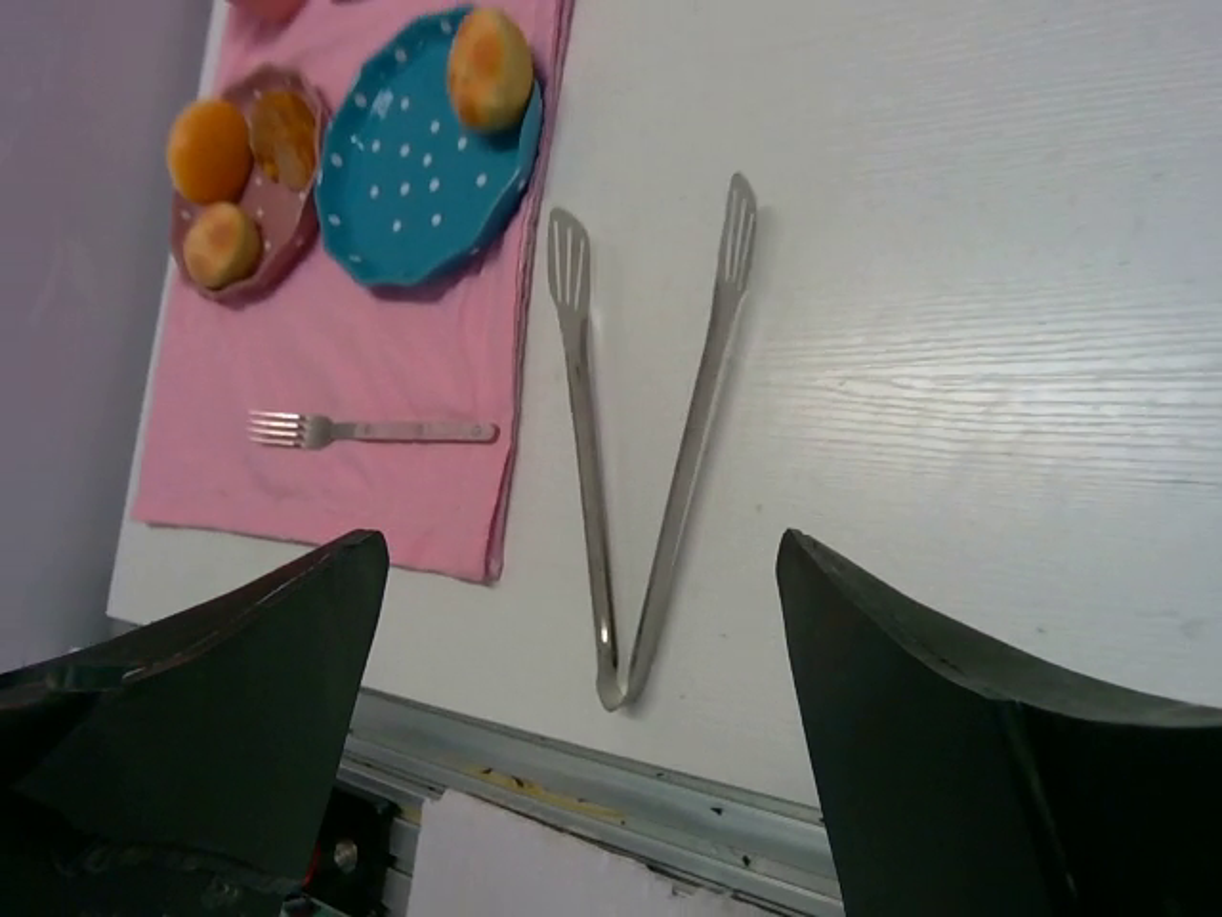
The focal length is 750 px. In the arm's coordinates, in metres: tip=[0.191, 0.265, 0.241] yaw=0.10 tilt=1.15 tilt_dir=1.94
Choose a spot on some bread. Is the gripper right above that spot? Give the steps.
Bread: pixel (489, 75)
Going straight down, the gripper lands at: (854, 589)
Offset right in the picture ~ -0.179 m
Offset up in the picture ~ 0.296 m
Picture right, in the arm's axes = (cos(yaw), sin(yaw)) = (cos(0.10), sin(0.10)) = (0.995, 0.100)
Picture up, in the arm's axes = (-sin(yaw), cos(yaw)) = (-0.100, 0.995)
Move = offset right * picture right + offset up * picture up = -0.179 * (0.995, 0.100) + 0.296 * (-0.100, 0.995) = (-0.208, 0.277) m
Target = tip + move = (0.191, 0.265) + (-0.208, 0.277) = (-0.017, 0.542) m
Length of the move = sqrt((-0.208)**2 + 0.277**2) = 0.346 m
Lined up (within 0.02 m)? 0.346 >= 0.02, so no
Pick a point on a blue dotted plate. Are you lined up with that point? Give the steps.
Blue dotted plate: pixel (417, 190)
Going straight down, the gripper lands at: (854, 589)
Offset right in the picture ~ -0.275 m
Offset up in the picture ~ 0.272 m
Picture right, in the arm's axes = (cos(yaw), sin(yaw)) = (cos(0.10), sin(0.10)) = (0.995, 0.100)
Picture up, in the arm's axes = (-sin(yaw), cos(yaw)) = (-0.100, 0.995)
Move = offset right * picture right + offset up * picture up = -0.275 * (0.995, 0.100) + 0.272 * (-0.100, 0.995) = (-0.301, 0.243) m
Target = tip + move = (0.191, 0.265) + (-0.301, 0.243) = (-0.110, 0.508) m
Length of the move = sqrt((-0.301)**2 + 0.243**2) = 0.387 m
Lined up (within 0.02 m)? 0.387 >= 0.02, so no
